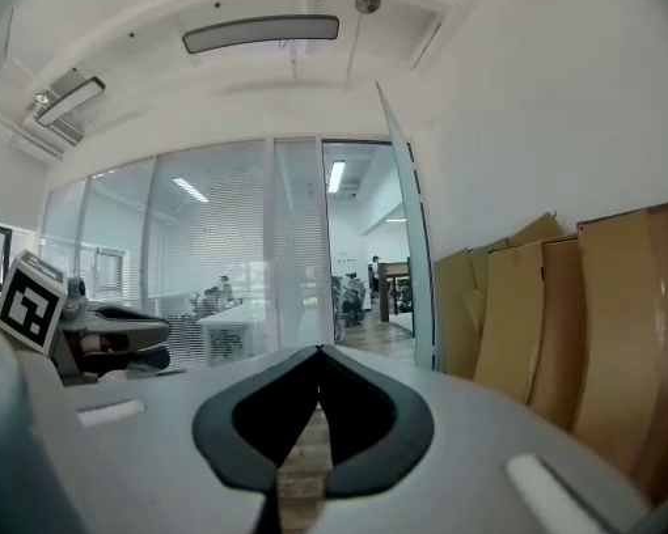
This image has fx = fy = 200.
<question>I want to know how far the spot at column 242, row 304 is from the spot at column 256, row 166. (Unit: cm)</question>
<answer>I'd say 107.6 centimeters.</answer>
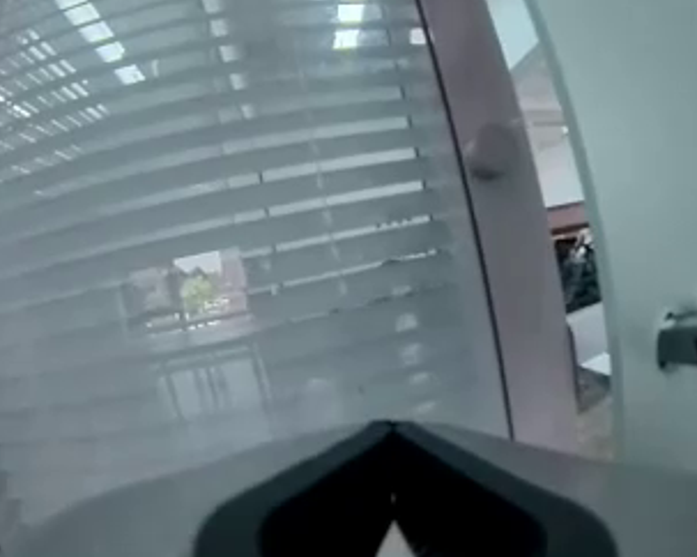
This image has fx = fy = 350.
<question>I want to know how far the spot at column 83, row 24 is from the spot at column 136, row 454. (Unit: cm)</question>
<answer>I'd say 27.5 centimeters.</answer>
